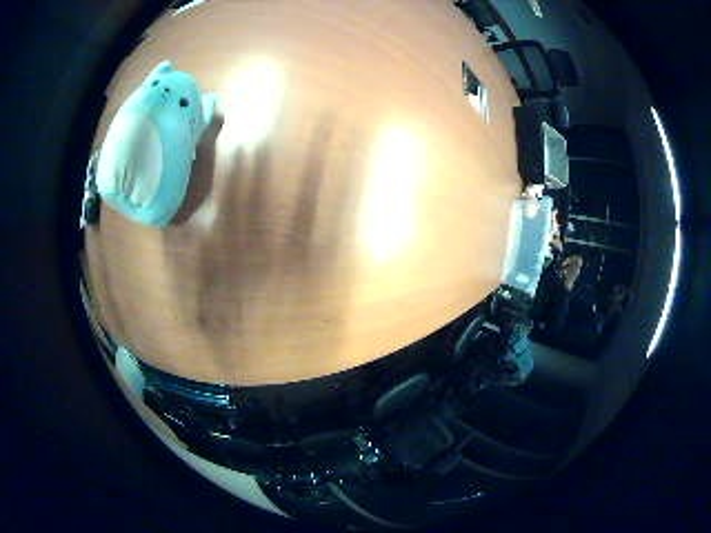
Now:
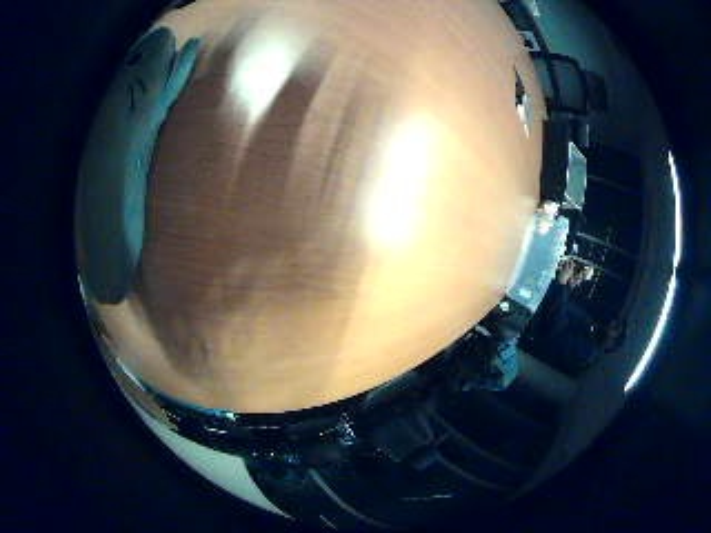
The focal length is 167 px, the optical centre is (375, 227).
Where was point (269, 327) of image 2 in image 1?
[251, 267]
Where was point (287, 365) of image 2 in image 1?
[266, 313]
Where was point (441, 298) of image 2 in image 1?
[408, 266]
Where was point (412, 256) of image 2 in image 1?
[362, 218]
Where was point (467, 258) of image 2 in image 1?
[430, 229]
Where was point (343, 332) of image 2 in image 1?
[311, 281]
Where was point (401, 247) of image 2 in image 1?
[349, 209]
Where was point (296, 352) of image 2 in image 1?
[272, 297]
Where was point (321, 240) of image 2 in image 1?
[286, 199]
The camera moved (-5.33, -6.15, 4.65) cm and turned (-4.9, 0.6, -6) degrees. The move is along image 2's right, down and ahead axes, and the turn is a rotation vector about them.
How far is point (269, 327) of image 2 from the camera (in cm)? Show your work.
In image 1: (251, 267)
Lens distortion: too large to triangulate
Estimated depth ≈ 10.3 cm
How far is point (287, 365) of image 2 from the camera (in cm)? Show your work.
In image 1: (266, 313)
Lens distortion: too large to triangulate
Estimated depth ≈ 12.0 cm
